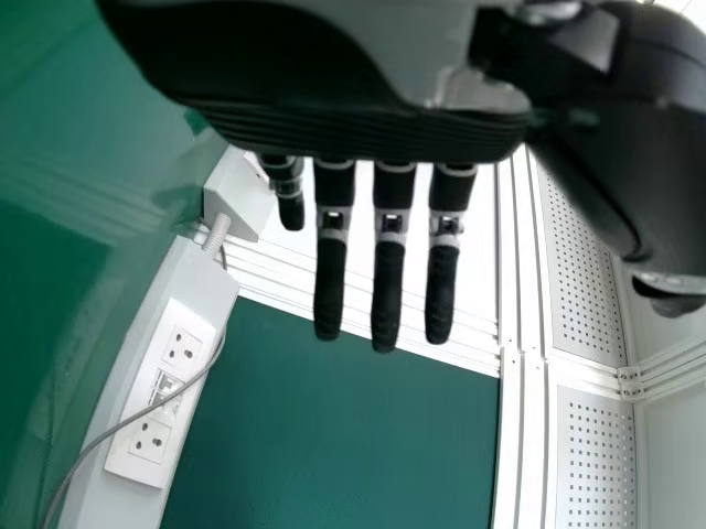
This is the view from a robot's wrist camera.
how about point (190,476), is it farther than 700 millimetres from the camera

no

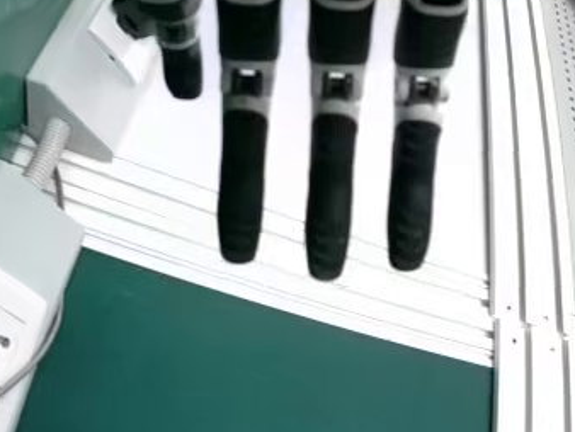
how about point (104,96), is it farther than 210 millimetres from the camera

yes

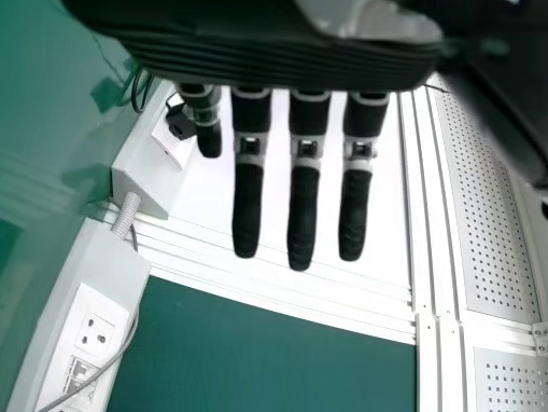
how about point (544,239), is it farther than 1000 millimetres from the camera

no

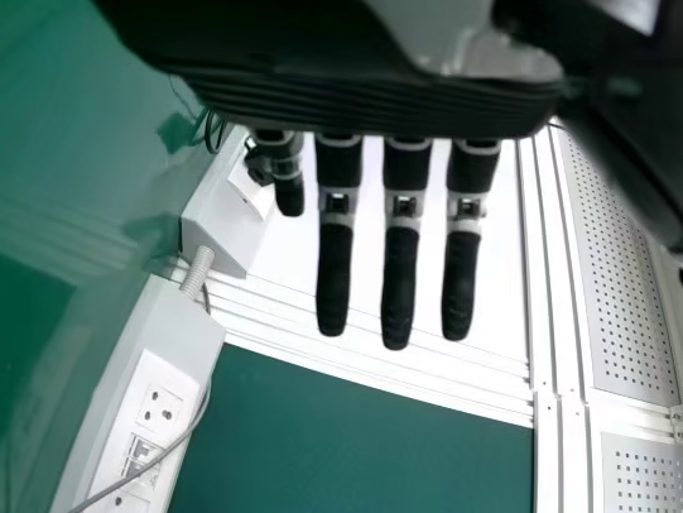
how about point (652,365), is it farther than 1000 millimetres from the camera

no

